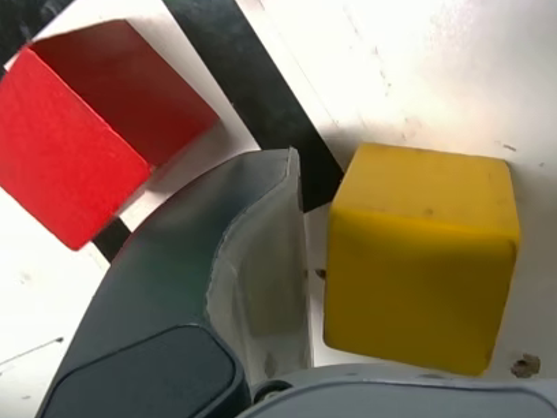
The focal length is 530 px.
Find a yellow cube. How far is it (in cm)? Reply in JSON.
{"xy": [421, 260], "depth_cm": 11.3}
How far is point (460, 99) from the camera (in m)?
0.137
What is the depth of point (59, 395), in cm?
6.8
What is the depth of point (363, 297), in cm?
12.1
